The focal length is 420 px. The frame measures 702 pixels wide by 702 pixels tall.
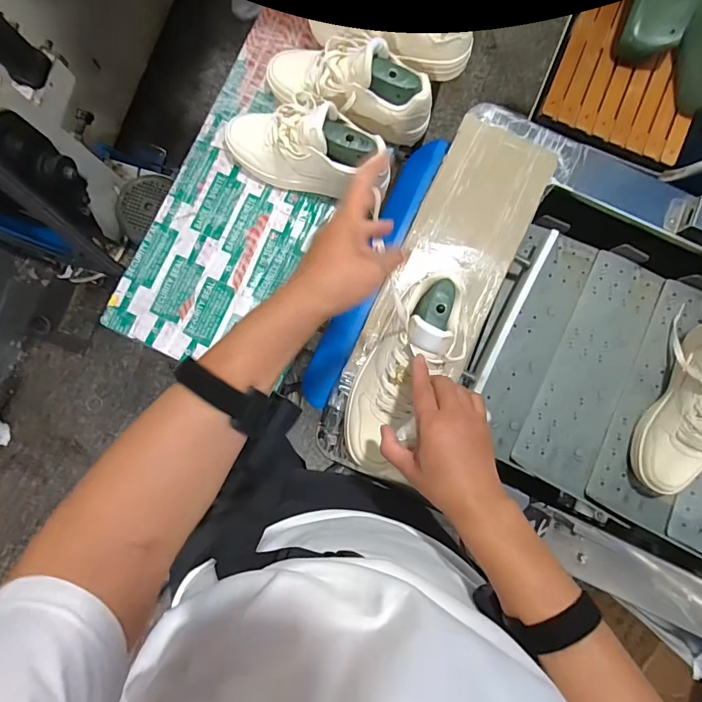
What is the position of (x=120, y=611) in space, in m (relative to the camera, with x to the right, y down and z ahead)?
(-0.147, 0.166, 0.270)

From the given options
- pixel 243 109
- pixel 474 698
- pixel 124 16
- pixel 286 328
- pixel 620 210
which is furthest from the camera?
pixel 124 16

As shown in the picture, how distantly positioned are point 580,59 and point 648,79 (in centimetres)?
13.4

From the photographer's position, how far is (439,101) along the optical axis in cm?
150.1

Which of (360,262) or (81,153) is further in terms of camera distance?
(81,153)

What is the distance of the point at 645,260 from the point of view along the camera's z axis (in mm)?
675

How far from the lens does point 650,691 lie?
31.2 centimetres

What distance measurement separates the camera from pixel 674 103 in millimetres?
790

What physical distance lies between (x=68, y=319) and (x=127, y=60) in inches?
32.39

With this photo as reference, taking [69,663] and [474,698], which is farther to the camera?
[474,698]

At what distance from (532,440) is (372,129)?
0.569 meters

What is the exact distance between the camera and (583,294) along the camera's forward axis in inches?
27.25

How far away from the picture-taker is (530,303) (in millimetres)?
696

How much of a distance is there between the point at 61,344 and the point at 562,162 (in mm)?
1574

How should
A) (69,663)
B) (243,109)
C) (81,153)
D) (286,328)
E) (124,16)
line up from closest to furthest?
(69,663) < (286,328) < (243,109) < (81,153) < (124,16)

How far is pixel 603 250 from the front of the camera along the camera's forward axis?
2.278 feet

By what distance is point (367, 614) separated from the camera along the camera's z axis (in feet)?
0.978

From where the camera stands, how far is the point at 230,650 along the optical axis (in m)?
0.301

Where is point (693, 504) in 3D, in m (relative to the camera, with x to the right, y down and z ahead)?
(0.519, 0.233, 0.641)

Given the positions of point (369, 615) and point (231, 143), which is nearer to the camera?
point (369, 615)

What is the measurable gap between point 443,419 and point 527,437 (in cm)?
31.0

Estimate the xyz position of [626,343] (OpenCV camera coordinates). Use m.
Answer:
(0.443, -0.012, 0.680)

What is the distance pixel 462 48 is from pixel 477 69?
989 millimetres
